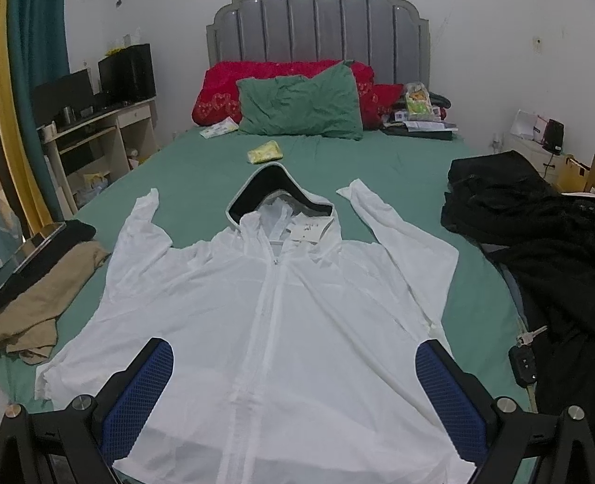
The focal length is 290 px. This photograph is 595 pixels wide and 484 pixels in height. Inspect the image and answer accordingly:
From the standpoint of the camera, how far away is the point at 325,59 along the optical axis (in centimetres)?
158.1

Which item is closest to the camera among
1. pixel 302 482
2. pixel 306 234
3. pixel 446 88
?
pixel 302 482

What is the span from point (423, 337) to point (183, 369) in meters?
0.319

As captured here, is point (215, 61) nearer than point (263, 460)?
No

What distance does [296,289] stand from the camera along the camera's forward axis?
43.5 centimetres

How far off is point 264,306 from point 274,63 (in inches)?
62.90

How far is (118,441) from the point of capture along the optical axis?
0.055 metres

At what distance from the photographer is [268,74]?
1407 mm

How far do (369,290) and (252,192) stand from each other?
0.334 metres

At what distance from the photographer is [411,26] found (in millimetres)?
1335

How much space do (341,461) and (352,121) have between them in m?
1.178

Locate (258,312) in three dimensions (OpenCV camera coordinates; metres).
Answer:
(-0.056, 0.101, 0.401)

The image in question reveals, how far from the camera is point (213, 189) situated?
785 mm

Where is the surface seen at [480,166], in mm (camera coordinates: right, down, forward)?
(468, -203, 616)

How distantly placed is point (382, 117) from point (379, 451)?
137.3 centimetres

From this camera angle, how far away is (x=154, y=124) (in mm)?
1930

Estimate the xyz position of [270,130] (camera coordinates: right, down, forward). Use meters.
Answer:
(-0.122, -0.512, 1.255)

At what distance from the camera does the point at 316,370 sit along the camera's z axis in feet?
1.053

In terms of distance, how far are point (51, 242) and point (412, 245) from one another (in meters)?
0.741

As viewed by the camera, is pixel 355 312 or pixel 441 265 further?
pixel 441 265

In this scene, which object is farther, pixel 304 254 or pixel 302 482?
pixel 304 254

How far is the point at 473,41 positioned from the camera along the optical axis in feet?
4.406

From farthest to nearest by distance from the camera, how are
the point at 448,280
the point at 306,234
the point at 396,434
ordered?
the point at 306,234 > the point at 448,280 > the point at 396,434
